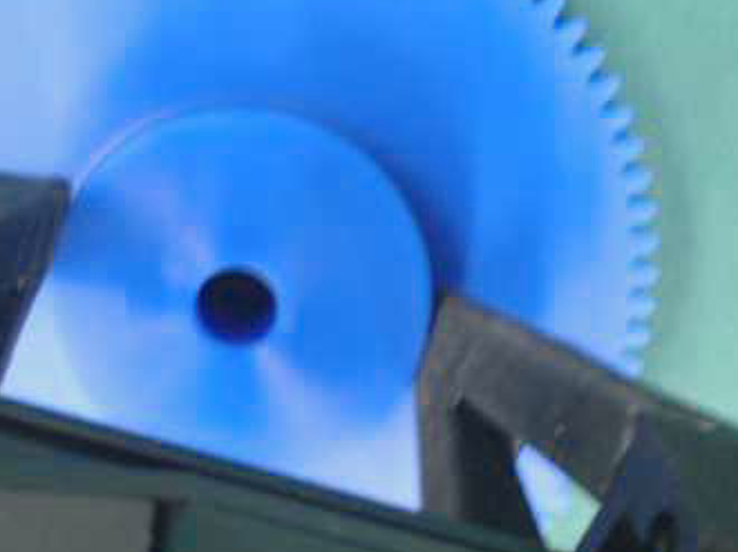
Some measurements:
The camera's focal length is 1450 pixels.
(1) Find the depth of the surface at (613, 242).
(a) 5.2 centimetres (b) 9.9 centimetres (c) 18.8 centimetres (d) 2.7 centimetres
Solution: c
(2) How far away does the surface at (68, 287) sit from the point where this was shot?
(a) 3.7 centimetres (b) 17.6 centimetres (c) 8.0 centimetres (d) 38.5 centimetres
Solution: b
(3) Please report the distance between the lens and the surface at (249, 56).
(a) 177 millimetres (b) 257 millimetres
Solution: a
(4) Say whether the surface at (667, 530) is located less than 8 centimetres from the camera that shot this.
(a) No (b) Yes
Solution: a
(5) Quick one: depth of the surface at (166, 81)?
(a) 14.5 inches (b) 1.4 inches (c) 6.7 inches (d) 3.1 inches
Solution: c
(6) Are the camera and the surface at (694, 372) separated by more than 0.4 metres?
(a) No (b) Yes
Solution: a
